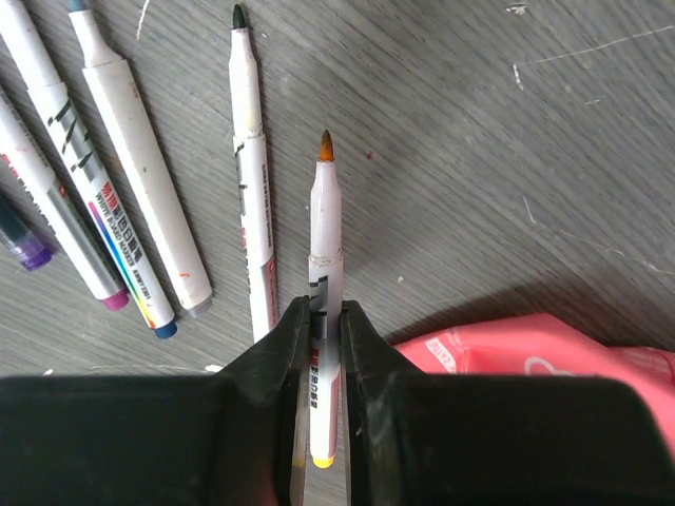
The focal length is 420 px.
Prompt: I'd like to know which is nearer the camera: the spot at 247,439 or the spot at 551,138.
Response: The spot at 247,439

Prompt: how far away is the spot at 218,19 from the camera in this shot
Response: 12cm

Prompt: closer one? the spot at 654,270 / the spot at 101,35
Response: The spot at 101,35

